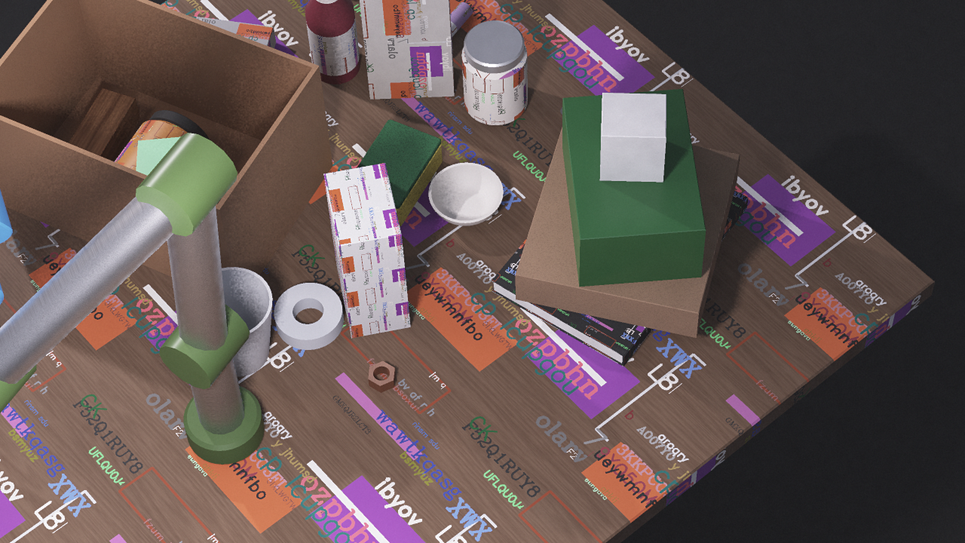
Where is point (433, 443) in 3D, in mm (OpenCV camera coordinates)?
(-49, 170, 2222)

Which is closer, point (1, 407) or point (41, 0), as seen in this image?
point (1, 407)

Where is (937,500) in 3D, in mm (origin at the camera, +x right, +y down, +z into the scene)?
(581, 292, 2859)

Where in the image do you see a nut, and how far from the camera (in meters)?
(378,370), 2.263 meters

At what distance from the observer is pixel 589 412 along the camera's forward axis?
2236mm

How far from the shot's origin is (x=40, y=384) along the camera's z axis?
227.2cm

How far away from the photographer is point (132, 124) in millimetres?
2442

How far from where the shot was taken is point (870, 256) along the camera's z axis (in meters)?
2.334

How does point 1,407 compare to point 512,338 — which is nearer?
point 1,407

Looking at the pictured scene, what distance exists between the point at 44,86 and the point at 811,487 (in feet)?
3.675

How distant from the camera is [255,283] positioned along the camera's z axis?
2.237 m

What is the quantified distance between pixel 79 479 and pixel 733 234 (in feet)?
2.361

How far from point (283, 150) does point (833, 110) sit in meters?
1.182

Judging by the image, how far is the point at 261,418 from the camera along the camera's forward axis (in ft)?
7.262

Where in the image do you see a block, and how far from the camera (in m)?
(107, 124), 2.409 m

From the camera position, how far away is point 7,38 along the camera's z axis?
3331 millimetres

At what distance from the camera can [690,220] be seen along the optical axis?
85.90 inches

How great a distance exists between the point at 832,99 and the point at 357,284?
1.219 meters

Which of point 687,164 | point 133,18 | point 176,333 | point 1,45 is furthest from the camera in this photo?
point 1,45
